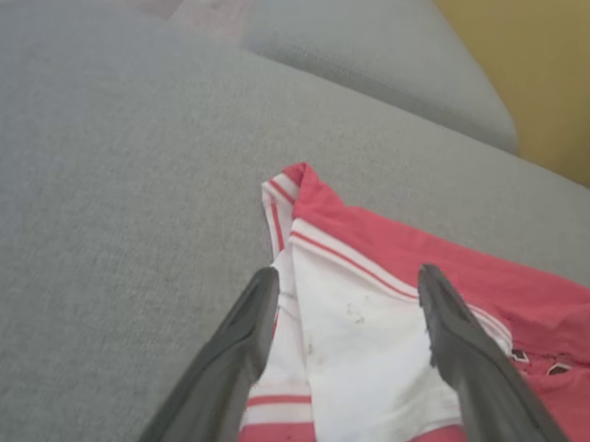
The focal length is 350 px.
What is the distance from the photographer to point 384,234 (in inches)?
9.73

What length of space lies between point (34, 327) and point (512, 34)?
1.105m

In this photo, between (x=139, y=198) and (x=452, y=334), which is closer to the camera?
(x=452, y=334)

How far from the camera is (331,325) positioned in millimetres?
182

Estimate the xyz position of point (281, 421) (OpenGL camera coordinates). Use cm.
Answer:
(-0.6, -8.8, -15.0)

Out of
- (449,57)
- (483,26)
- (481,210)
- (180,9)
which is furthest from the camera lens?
(180,9)

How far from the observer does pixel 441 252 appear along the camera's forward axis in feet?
0.843

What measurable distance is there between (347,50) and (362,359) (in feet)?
1.822

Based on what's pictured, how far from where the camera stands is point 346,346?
0.579 ft

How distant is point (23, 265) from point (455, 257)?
26.4cm

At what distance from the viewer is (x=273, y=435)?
146 millimetres

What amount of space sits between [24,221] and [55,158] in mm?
49

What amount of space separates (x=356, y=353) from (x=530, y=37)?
0.960 meters

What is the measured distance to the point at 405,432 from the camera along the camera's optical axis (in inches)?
5.97

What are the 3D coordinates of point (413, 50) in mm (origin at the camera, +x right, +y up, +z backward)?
(230, 332, -679)

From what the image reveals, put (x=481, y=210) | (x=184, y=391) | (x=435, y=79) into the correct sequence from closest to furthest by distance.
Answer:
(x=184, y=391)
(x=481, y=210)
(x=435, y=79)

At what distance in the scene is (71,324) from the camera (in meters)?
0.172

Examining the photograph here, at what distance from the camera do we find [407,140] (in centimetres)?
37.9

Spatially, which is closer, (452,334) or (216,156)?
(452,334)

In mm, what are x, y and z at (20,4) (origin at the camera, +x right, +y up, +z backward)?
(-245, 194, -351)

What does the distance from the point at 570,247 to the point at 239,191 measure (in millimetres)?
345

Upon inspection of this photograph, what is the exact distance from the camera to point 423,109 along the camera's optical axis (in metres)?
0.621

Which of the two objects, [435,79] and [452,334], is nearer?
[452,334]
